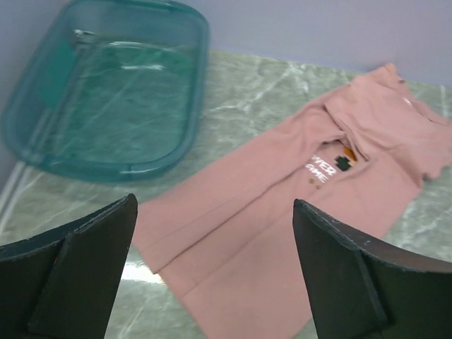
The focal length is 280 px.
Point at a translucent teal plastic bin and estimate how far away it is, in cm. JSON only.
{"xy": [104, 107], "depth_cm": 47.8}
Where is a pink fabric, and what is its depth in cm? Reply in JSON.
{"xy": [215, 236], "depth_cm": 39.5}
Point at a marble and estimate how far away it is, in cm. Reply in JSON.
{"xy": [253, 92], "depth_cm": 54.1}
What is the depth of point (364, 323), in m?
0.073
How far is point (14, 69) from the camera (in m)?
0.415
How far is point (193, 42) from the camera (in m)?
0.555
